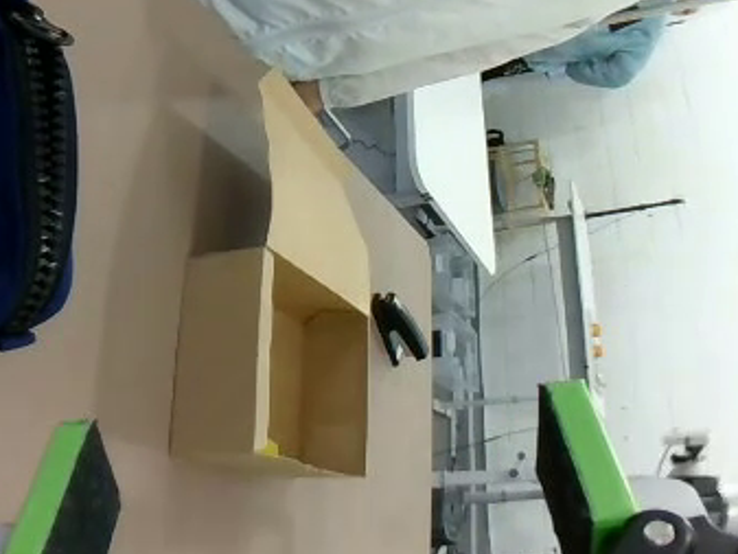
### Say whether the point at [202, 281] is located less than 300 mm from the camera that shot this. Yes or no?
no

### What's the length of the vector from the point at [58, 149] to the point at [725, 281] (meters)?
4.367

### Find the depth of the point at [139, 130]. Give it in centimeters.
66.3

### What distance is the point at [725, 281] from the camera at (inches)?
165.0

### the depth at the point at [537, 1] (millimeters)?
844

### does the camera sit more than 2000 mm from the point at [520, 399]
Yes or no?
yes

